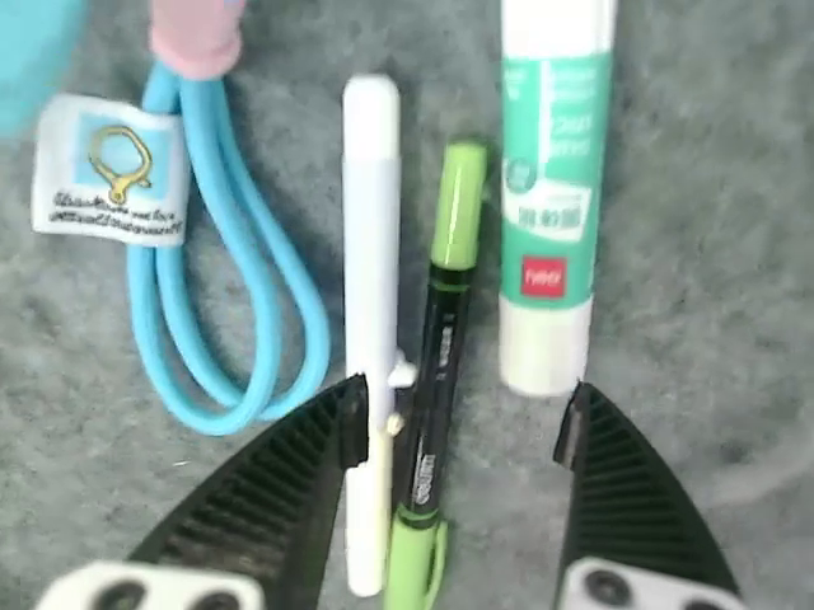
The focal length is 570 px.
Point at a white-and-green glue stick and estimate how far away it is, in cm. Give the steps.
Pixel: (550, 191)
Edges: (501, 198), (599, 199)
Apparent size = √((599 - 501)² + (199 - 198)²) = 98 px
True size ≈ 1.9 cm
Distance from the camera = focal length · true size / apparent size = 570 · 1.9 / 98 = 11.1 cm
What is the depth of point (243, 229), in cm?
12.5
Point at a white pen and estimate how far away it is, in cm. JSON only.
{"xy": [372, 318], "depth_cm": 13.0}
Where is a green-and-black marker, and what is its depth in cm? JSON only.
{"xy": [434, 381], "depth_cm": 13.6}
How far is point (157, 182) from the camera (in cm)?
12.2
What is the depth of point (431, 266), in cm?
12.7
